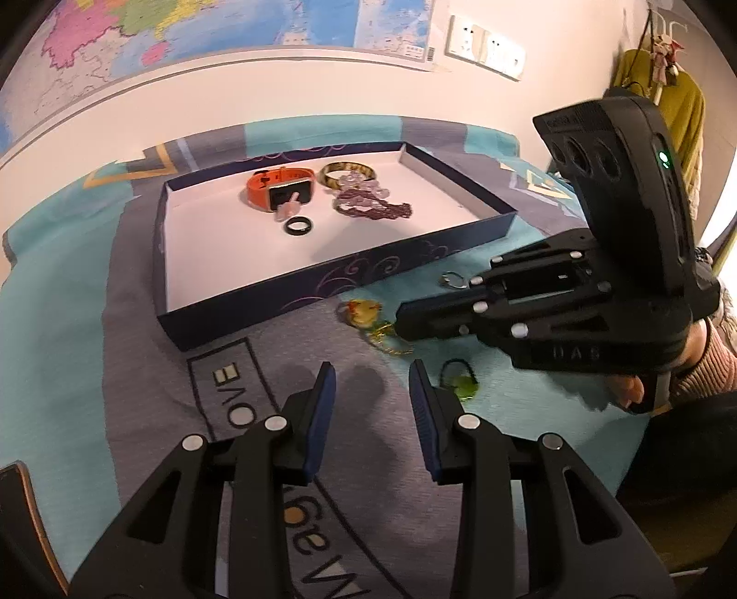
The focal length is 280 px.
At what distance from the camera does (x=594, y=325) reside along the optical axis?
3.40 inches

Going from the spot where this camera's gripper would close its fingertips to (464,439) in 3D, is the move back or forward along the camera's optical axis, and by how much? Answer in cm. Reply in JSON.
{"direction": "back", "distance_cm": 6.0}

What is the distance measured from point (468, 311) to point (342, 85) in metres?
0.387

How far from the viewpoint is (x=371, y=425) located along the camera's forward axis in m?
0.126

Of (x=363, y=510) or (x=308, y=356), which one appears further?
(x=308, y=356)

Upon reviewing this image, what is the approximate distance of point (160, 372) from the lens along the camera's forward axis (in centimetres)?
12.1

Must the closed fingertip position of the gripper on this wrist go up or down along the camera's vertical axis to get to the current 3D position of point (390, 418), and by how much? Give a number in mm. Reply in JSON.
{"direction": "down", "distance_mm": 24}

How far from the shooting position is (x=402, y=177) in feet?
1.039

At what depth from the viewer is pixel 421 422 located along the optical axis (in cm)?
8.9

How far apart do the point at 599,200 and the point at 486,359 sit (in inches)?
4.41

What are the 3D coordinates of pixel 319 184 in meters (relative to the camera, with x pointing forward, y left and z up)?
(0.275, 0.053, 0.117)

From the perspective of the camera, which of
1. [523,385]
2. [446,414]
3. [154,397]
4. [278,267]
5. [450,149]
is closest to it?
[446,414]

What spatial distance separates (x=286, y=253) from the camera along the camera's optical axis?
7.78 inches

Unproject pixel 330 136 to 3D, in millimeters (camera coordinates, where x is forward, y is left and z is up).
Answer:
(365, 61, 236)

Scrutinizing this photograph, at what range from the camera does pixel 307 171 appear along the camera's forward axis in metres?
0.256

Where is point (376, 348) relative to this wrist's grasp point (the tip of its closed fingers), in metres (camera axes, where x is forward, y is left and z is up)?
(0.026, -0.003, 0.007)

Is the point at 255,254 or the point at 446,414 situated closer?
the point at 446,414

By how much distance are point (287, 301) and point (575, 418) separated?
0.638 feet

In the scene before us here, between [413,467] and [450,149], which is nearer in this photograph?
[413,467]

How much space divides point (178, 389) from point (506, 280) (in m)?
0.188

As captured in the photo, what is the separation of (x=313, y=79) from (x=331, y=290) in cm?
33.6

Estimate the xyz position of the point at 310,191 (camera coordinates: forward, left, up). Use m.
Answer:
(0.238, 0.054, 0.095)

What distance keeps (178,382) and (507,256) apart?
203 millimetres

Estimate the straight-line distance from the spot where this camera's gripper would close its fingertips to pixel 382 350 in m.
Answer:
0.027

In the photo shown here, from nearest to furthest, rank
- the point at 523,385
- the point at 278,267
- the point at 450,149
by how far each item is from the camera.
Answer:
the point at 523,385 < the point at 278,267 < the point at 450,149

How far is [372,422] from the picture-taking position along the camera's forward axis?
127 millimetres

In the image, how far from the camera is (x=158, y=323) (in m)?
0.140
